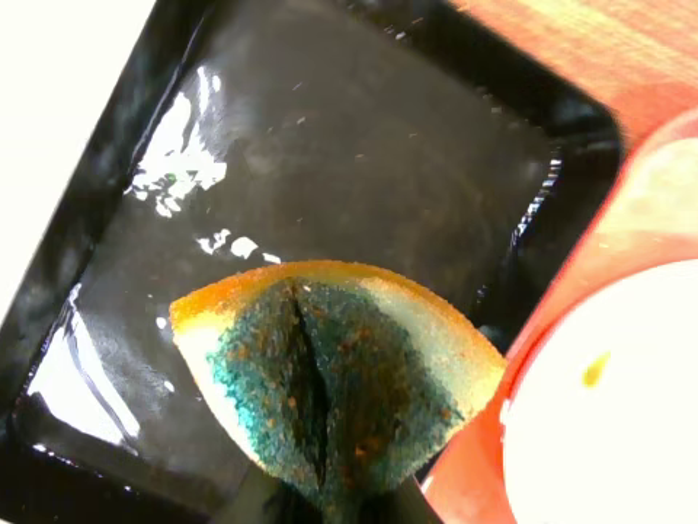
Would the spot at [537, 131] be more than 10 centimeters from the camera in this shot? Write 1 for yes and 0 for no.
1
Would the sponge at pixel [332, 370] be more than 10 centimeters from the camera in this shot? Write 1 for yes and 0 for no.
0
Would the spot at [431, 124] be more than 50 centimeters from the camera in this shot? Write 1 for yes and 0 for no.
0
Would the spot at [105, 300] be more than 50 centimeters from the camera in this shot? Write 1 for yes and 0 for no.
0
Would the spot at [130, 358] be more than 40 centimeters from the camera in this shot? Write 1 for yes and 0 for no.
0
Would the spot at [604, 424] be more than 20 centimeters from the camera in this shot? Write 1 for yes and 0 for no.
1
